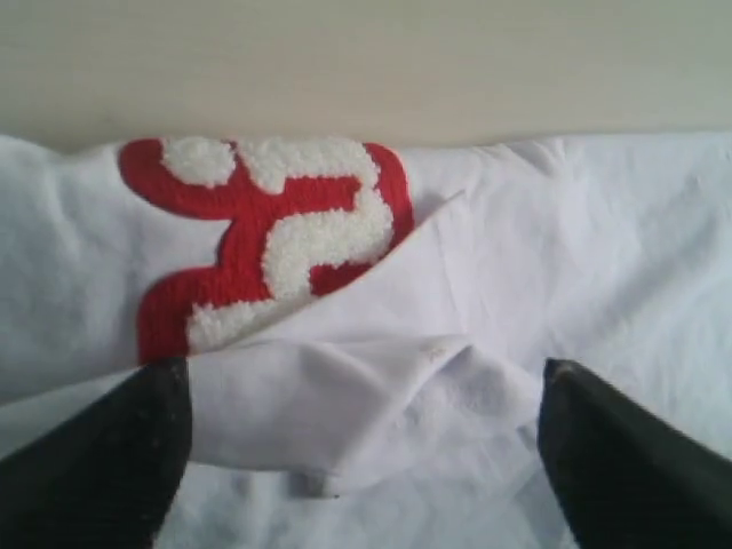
- Which way is the red logo at (269, 233) from the fingertips, left or right, and how far?
- left: 0.028 m
- how much do we translate the arm in the plane perpendicular to the gripper's axis to target the white T-shirt at (378, 399)
- right: 0.002 m and down: 0.025 m
- In the direction the gripper is pointing, how far off is the white T-shirt at (378, 399)?
- 0.036 m
- In this picture, how far from the camera is the red logo at (269, 233)?
- 0.158 m
- Teleop check: in the wrist view, should I jog up or down to line up with the red logo at (269, 233), and how far?
- up: 0.020 m
